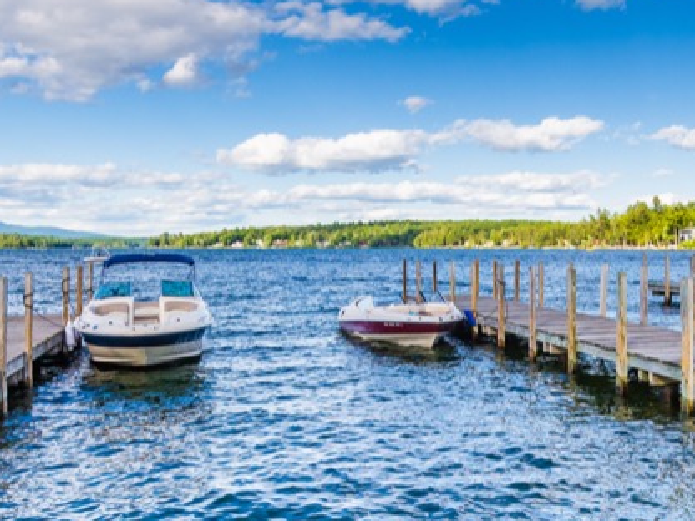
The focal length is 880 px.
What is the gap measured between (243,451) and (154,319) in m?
10.1

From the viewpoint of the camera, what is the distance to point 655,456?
13.9 meters

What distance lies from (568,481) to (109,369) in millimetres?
15223

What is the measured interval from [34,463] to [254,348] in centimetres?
1549

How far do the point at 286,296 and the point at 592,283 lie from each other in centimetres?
3065

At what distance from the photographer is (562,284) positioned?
7367cm

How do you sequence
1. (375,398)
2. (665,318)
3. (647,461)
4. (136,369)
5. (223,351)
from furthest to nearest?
(665,318)
(223,351)
(136,369)
(375,398)
(647,461)

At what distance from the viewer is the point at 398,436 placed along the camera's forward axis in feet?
53.7

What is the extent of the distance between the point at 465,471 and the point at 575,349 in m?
9.37

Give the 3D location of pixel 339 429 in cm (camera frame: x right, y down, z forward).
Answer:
(-4, 329, 1721)

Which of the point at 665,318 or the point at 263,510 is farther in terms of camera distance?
the point at 665,318

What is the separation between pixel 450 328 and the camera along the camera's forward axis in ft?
94.0

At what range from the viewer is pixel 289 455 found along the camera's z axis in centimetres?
1531

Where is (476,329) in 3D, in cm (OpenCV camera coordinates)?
(448, 240, 2937)

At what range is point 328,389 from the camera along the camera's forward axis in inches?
862

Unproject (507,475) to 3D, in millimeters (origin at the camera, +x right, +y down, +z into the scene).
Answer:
(2497, 3322, 13310)

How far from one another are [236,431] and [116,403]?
4.35 m

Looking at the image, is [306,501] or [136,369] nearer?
[306,501]

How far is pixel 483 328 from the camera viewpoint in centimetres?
2908

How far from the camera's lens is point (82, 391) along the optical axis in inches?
873

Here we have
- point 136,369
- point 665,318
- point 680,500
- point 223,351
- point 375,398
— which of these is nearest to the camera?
point 680,500

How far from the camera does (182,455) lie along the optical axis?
15.7 meters

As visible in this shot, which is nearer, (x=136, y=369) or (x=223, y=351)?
(x=136, y=369)
